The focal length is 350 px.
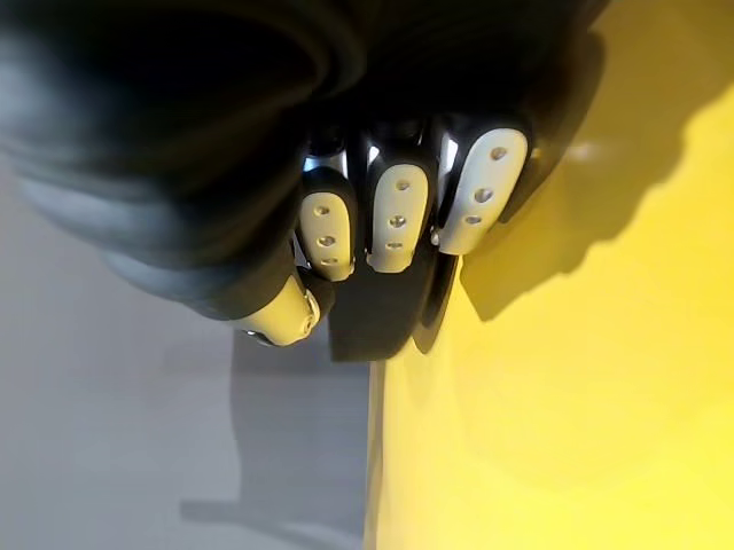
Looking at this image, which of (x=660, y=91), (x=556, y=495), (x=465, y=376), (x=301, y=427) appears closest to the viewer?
(x=660, y=91)

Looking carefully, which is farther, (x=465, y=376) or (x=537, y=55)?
(x=465, y=376)

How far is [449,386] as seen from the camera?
167 mm

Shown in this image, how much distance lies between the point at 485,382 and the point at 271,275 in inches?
3.64

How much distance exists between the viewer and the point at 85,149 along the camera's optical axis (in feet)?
0.15

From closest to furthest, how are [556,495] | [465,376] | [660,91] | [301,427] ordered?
[660,91] → [556,495] → [465,376] → [301,427]

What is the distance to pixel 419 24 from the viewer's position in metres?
0.07

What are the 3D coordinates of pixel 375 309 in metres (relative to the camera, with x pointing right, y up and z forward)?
(0.008, -0.010, 0.154)

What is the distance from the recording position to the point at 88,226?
0.06 meters

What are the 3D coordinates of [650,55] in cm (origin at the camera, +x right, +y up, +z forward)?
(5.4, 4.3, 6.3)

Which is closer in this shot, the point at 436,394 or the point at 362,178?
the point at 362,178

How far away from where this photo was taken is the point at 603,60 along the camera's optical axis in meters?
0.07

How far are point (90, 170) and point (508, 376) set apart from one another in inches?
4.51

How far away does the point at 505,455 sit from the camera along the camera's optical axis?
111mm

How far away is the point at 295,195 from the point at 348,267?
41mm

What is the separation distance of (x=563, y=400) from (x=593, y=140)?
0.200ft

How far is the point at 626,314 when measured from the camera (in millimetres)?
67

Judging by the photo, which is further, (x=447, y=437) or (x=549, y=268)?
(x=447, y=437)

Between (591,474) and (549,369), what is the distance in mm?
25

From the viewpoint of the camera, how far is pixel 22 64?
0.04 meters

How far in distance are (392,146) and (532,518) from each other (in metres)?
0.10

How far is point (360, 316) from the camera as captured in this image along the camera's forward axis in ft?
0.51

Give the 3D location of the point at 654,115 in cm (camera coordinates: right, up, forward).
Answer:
(5.4, 3.1, 6.2)
